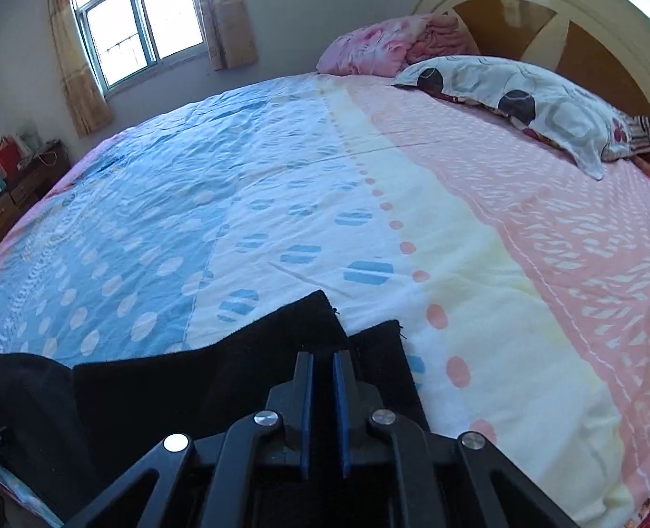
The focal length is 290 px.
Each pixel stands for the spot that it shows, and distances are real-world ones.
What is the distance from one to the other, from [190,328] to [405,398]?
0.500ft

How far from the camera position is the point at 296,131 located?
0.500 meters

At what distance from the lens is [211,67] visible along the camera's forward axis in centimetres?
173.5

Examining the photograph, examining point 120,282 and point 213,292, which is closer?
point 213,292

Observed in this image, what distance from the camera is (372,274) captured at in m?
0.179

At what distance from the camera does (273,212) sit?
0.286m

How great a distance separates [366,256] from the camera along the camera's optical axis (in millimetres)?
195

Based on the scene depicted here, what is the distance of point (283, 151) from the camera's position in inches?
17.20

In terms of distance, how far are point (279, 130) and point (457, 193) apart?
0.394 m

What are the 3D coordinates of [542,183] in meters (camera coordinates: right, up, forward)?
(0.226, 0.088, 0.236)

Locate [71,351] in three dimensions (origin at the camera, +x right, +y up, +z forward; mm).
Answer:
(-264, -85, 209)

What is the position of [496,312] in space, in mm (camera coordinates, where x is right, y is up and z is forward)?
(88, -24, 131)

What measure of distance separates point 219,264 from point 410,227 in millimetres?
158

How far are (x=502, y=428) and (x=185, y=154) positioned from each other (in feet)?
2.087

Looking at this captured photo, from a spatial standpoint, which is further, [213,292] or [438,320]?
[213,292]

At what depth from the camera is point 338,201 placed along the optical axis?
27.4 centimetres

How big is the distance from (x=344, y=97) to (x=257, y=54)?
1.681m

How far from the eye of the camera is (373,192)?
275 mm

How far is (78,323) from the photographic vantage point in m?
0.234

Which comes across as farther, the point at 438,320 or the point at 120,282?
the point at 120,282

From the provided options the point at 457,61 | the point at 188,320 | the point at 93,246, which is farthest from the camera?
the point at 457,61

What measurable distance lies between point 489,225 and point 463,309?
0.290ft

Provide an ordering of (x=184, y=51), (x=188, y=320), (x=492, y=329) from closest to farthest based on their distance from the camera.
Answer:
1. (x=492, y=329)
2. (x=188, y=320)
3. (x=184, y=51)
